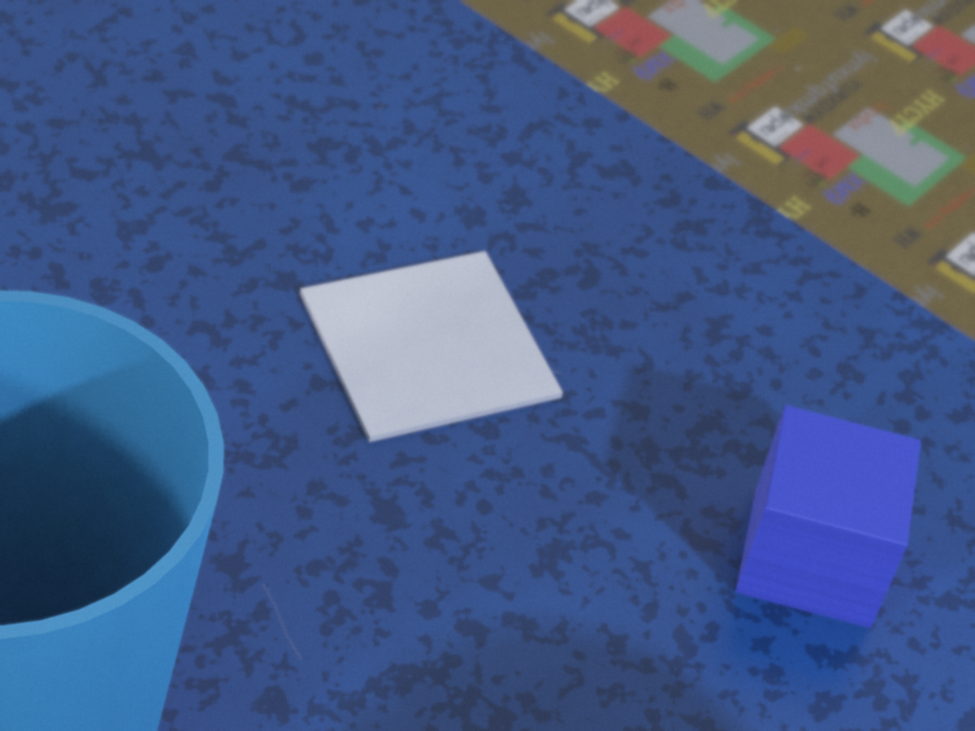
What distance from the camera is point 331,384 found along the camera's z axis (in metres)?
0.585

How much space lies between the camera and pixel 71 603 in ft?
1.662

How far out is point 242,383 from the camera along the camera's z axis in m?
0.581

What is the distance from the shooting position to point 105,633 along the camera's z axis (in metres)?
0.407

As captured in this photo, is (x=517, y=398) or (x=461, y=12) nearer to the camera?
(x=517, y=398)

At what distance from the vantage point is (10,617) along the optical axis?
0.511 meters

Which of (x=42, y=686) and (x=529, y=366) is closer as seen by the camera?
(x=42, y=686)

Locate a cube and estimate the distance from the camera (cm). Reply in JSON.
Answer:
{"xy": [829, 516], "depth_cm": 52.8}

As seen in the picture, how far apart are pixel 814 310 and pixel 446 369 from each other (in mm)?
114

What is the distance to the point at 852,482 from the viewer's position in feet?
1.762

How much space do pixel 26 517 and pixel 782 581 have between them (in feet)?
0.620

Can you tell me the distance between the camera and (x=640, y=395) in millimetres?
596

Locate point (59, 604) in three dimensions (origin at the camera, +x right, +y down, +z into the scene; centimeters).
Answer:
(-10.1, 5.6, 50.8)

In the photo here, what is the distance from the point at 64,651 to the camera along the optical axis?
1.329 feet

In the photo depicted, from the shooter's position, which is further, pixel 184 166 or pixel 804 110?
pixel 804 110

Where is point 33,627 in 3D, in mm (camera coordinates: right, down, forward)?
(-83, 48, 396)

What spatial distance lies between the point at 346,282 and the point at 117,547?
0.471 feet

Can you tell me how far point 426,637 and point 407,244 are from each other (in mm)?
137
